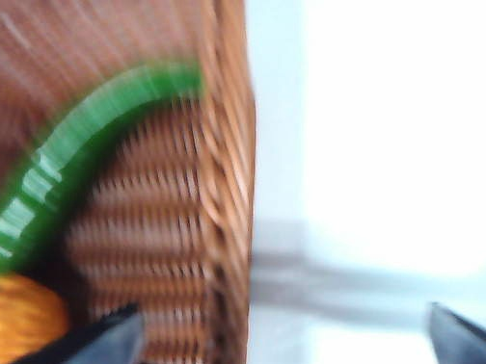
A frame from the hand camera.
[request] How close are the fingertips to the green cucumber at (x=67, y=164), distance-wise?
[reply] Close to 147 mm.
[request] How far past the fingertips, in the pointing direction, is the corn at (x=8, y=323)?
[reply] 56 mm from the fingertips.
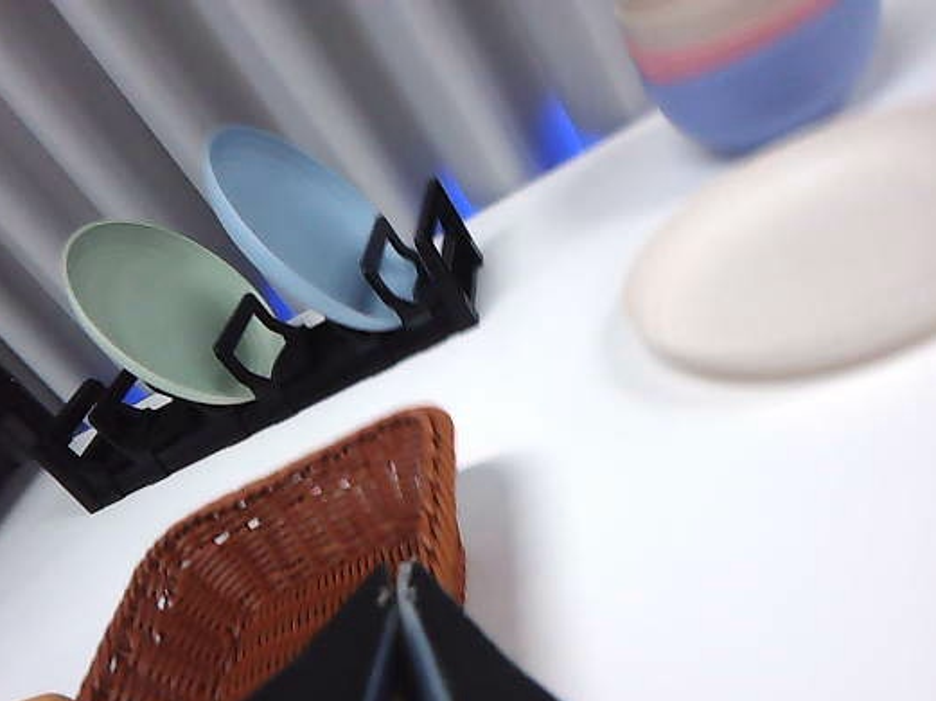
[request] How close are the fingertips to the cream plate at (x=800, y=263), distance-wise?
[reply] Close to 387 mm.
